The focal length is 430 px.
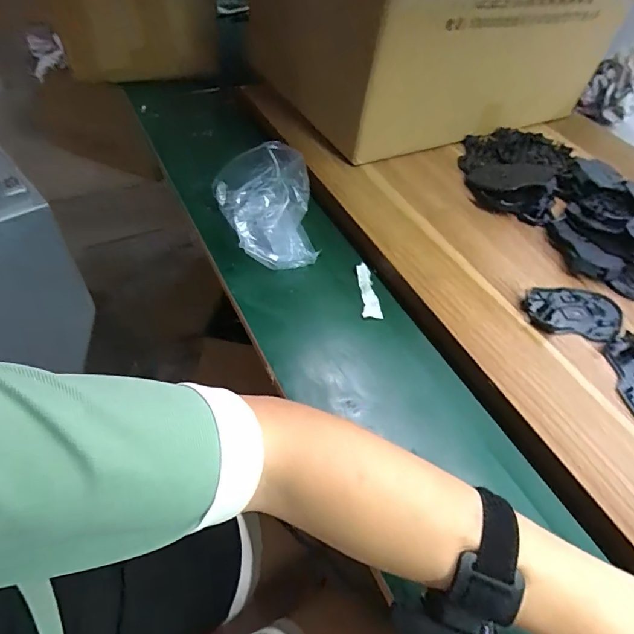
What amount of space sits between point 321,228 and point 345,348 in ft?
0.596

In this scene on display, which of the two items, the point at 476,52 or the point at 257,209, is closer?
the point at 257,209

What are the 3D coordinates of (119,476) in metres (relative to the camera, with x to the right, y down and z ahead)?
(-0.095, 0.077, 0.208)

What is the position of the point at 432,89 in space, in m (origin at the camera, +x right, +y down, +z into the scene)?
(0.166, -0.329, 0.626)

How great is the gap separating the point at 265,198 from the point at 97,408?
34.9cm

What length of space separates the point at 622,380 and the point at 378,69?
456 millimetres

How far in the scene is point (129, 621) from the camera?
0.429 m

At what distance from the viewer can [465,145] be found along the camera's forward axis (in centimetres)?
71.1

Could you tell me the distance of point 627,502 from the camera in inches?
14.54

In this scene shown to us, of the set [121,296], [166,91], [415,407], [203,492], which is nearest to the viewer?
[203,492]

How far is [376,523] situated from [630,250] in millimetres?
512

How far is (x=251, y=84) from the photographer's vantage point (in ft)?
2.281

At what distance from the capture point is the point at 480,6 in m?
0.543

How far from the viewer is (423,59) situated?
572 mm

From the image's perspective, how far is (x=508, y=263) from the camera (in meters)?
0.539

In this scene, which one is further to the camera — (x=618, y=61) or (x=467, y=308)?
(x=618, y=61)

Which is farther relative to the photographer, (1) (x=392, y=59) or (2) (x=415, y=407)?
(1) (x=392, y=59)

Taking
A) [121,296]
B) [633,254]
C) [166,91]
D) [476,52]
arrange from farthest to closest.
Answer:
[121,296], [166,91], [476,52], [633,254]

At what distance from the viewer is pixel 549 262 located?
0.546 meters

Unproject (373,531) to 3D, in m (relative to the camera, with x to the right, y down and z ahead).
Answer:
(0.032, 0.120, 0.244)

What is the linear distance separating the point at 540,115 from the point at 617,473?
638 millimetres

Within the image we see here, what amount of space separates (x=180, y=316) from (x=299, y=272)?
2.906ft

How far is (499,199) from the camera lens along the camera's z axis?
0.601m
